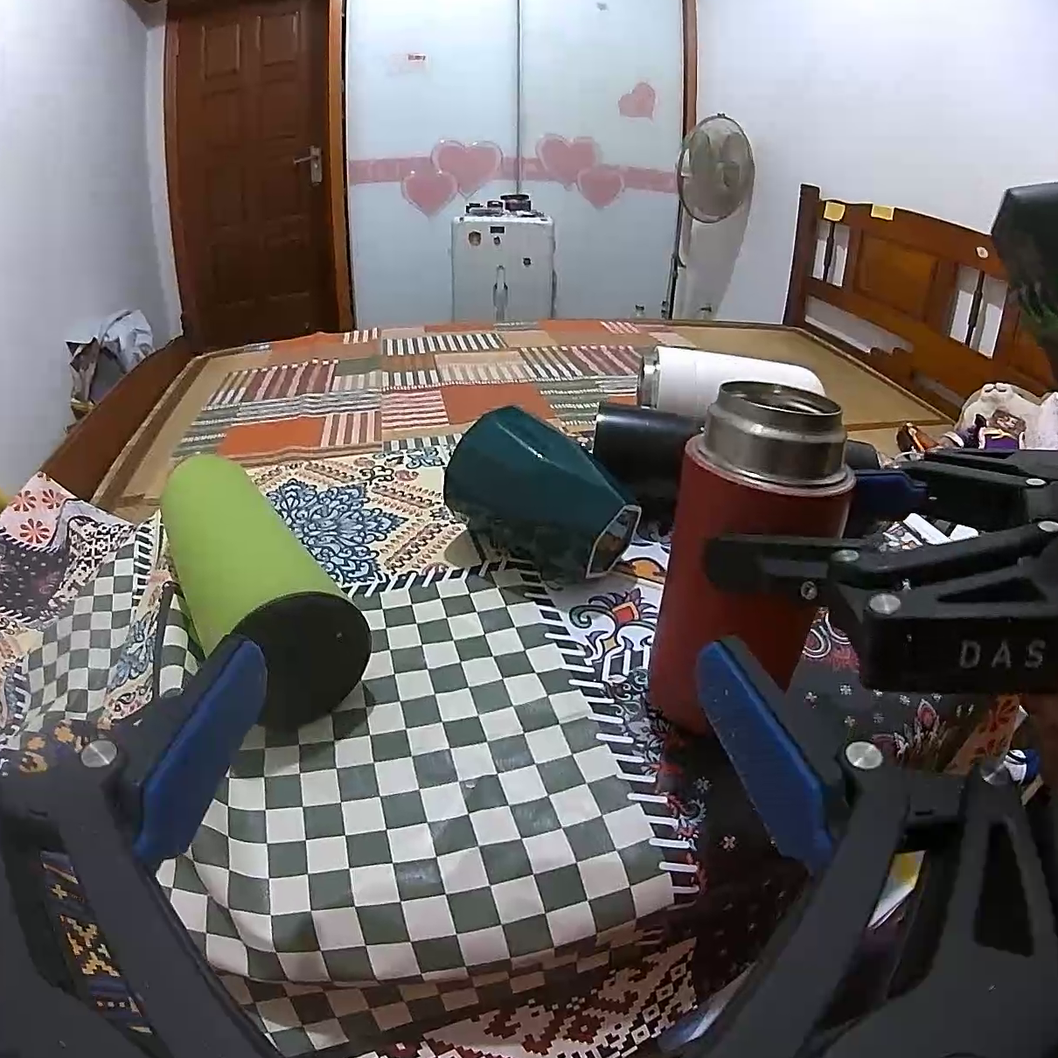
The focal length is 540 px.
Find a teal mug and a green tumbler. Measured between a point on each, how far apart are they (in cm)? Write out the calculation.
Teal mug: at (535, 495), depth ≈ 25.3 cm
Green tumbler: at (255, 574), depth ≈ 18.3 cm
Gap in the image plane ≈ 11.1 cm
Depth gap = 25.3 - 18.3 = 7.0 cm
Distance = √(gap in the image plane² + depth gap²) = √(11.1² + 7.0²) = 13.1 cm
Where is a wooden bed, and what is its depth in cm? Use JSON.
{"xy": [894, 267], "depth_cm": 108.4}
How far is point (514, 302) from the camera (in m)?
1.802
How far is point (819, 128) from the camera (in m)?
1.197
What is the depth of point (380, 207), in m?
1.876
